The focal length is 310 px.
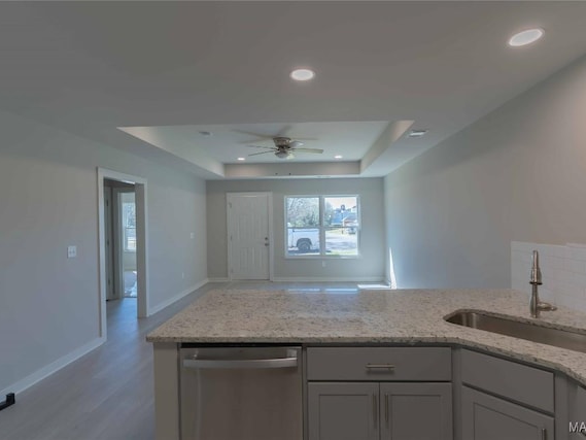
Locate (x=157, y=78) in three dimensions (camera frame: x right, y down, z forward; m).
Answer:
(-0.87, -0.91, 2.01)

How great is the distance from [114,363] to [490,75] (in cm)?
405

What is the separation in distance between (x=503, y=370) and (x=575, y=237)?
105cm

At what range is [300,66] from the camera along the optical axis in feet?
6.02

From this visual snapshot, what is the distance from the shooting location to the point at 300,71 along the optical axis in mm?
1898

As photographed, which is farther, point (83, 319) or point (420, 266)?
point (420, 266)

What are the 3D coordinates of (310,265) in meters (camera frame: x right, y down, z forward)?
(0.41, 1.03, 6.99)

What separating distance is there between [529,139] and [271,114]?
1.98 m

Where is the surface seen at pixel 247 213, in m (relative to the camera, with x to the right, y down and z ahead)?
(-1.02, -0.14, 7.06)

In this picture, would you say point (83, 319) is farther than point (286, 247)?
No

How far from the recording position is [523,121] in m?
2.16

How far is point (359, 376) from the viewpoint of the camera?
4.61 feet

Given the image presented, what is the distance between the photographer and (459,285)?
3218 millimetres

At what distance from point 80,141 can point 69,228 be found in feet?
3.03

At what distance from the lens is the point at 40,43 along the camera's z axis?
1608 millimetres

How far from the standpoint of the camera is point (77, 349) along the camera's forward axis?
330cm

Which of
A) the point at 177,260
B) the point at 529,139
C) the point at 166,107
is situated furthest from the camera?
the point at 177,260

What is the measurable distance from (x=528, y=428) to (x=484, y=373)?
224 mm

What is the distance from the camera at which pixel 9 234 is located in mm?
2617

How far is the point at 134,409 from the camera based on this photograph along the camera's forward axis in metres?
2.37

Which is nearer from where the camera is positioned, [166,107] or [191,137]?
[166,107]

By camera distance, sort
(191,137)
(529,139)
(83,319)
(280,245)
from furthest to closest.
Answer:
1. (280,245)
2. (191,137)
3. (83,319)
4. (529,139)

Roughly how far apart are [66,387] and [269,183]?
505cm
